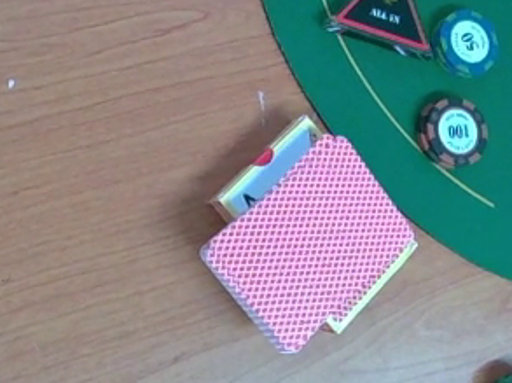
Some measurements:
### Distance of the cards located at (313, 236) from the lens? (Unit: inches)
13.0

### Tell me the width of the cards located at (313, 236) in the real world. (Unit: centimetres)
9.0

